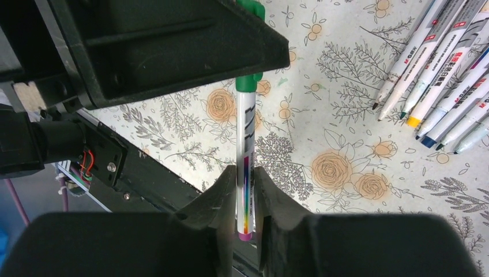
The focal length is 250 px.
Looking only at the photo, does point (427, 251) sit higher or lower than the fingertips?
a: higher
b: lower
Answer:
b
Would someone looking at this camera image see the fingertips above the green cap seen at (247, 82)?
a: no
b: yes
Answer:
a
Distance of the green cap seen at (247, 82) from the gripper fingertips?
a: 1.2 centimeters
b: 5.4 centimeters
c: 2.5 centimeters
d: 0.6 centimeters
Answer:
b
